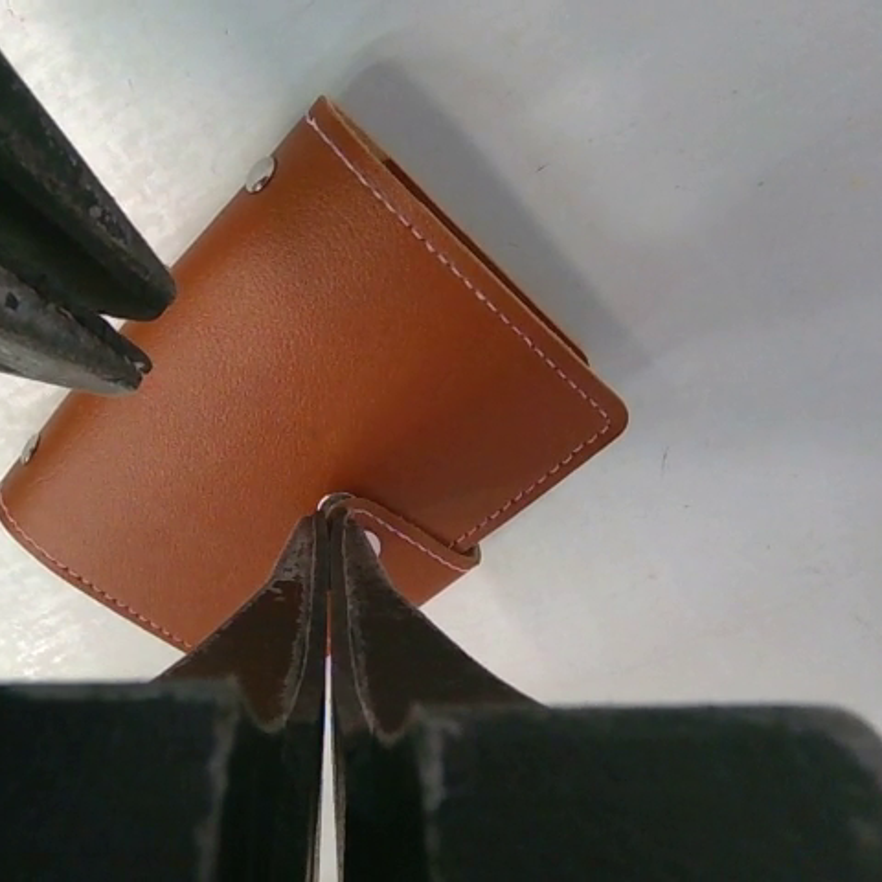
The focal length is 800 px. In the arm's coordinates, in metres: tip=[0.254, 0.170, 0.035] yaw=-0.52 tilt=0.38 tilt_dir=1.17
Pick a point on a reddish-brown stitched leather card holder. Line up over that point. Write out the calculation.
Reddish-brown stitched leather card holder: at (366, 375)
Spot straight below the gripper: (335, 463)
Error right in the image ≈ 0.006 m
Error up in the image ≈ 0.030 m
Image right, in the arm's axes = (cos(yaw), sin(yaw)) = (cos(-0.52), sin(-0.52)) = (0.868, -0.497)
Image up, in the arm's axes = (-sin(yaw), cos(yaw)) = (0.497, 0.868)
Move = error right · image right + error up · image up = 0.006 · (0.868, -0.497) + 0.030 · (0.497, 0.868) = (0.020, 0.023) m
New position = tip + move = (0.254, 0.170) + (0.020, 0.023) = (0.274, 0.193) m
Distance to move = √(0.020² + 0.023²) = 0.030 m
Lined up before moving (within 0.02 m)? 0.030 ≥ 0.02, so no
